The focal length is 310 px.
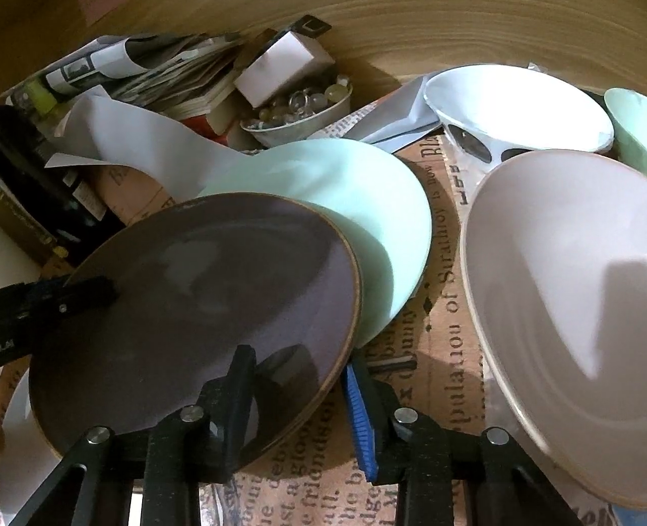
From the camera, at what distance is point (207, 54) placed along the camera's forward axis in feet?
0.668

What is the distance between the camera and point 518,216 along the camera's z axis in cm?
11.9

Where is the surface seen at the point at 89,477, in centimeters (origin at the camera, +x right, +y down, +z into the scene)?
(-5.1, 4.8, 4.1)

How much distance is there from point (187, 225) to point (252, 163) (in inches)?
3.21

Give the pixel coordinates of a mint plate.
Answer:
(353, 198)

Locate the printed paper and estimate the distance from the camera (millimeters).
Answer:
(434,299), 147 millimeters

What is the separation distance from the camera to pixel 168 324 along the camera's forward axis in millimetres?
153

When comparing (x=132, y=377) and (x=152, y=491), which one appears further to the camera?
(x=132, y=377)

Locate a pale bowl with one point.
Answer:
(595,310)

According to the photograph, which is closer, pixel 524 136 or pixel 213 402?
pixel 213 402

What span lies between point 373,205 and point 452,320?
89mm

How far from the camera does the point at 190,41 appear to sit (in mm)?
238

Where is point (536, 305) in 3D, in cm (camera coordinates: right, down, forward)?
(10.4, 1.9, 12.3)

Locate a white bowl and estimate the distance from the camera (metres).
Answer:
(520, 103), 0.201 metres

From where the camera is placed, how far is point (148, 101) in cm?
20.4

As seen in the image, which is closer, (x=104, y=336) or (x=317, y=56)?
(x=104, y=336)

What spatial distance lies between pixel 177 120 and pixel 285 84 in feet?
0.321

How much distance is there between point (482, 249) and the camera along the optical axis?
0.331ft

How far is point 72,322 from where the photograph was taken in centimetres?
14.3

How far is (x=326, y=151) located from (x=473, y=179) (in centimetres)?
11.2

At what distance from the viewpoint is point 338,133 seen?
23.1 centimetres
